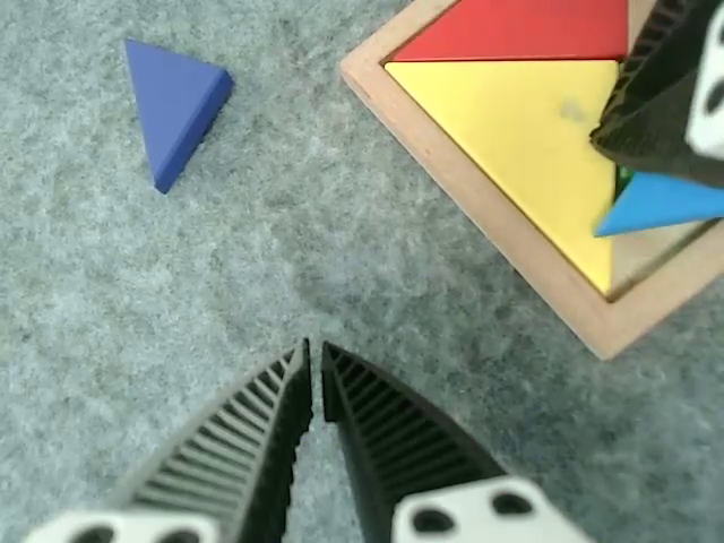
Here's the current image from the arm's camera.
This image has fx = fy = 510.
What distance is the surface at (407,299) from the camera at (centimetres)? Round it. About 16 cm.
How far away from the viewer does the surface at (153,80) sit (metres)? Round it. About 0.19 m.
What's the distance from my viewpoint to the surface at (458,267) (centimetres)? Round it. About 16 cm.
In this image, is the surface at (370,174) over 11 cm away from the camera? Yes.
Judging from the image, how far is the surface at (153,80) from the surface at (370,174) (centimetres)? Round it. About 9 cm.
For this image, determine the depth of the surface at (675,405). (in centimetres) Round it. About 14 cm.
